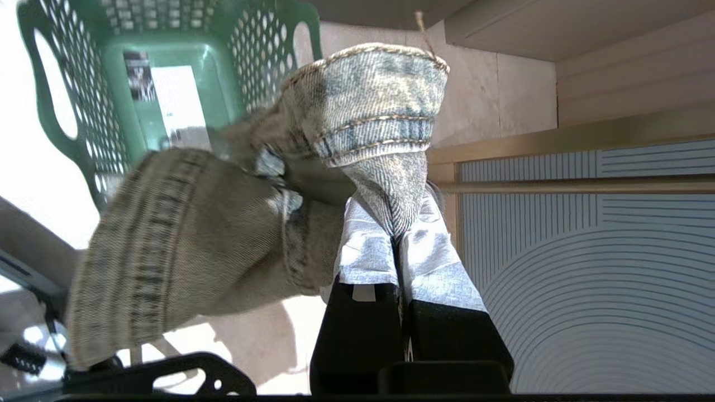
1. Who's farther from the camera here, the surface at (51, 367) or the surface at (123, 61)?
the surface at (123, 61)
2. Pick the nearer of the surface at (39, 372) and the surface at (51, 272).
the surface at (39, 372)
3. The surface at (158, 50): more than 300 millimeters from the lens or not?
yes
